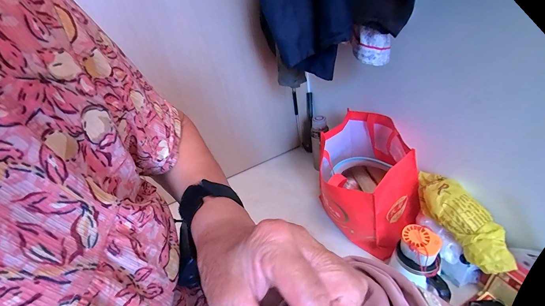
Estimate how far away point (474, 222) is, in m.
0.501
